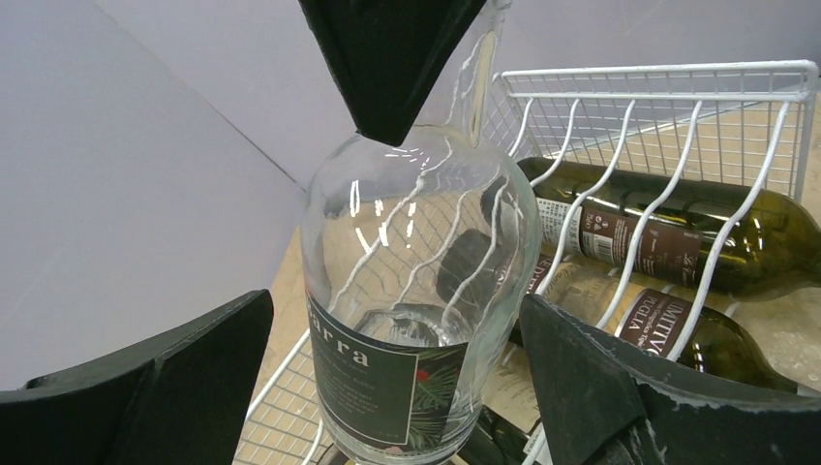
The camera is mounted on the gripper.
**Which of the two, the wine rack at pixel <731, 123> or the flask at pixel <406, 343>, is farther from the gripper's fingertips right now?**
The wine rack.

**On the screen, to get to the wine rack at pixel <731, 123>, which vertical direction does the dark label at pixel <385, 383> need to take?**
Up.

**If you use the dark label at pixel <385, 383> as a reference, is the wine rack at pixel <731, 123> on the left or the right in the photo?**
Right.

**Which way does the dark label at pixel <385, 383> need to move relative to the camera to reach the wine rack at pixel <731, 123>, farther or closer?**
Farther.

